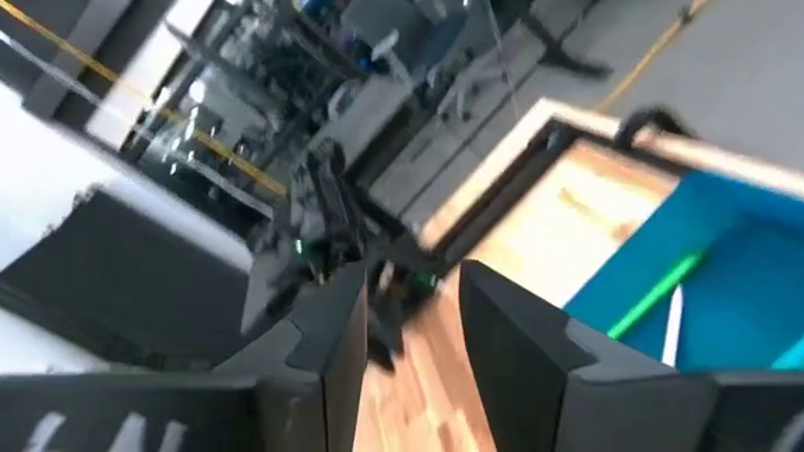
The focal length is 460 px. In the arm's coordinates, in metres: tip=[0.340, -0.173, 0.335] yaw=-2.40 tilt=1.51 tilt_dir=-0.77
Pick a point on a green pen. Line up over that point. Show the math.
Green pen: at (679, 272)
Where the gripper would land: below the picture
Error right in the picture ≈ 0.058 m
Error up in the picture ≈ 0.269 m
Picture right, in the arm's axes = (cos(yaw), sin(yaw)) = (cos(-2.40), sin(-2.40)) = (-0.737, -0.675)
Picture up, in the arm's axes = (-sin(yaw), cos(yaw)) = (0.675, -0.737)
Move = error right * picture right + error up * picture up = 0.058 * (-0.737, -0.675) + 0.269 * (0.675, -0.737) = (0.139, -0.237) m
New position = tip + move = (0.340, -0.173) + (0.139, -0.237) = (0.479, -0.410) m
Length of the move = sqrt(0.139^2 + (-0.237)^2) = 0.275 m
Lined up already (within 0.02 m)? 0.275 >= 0.02, so no
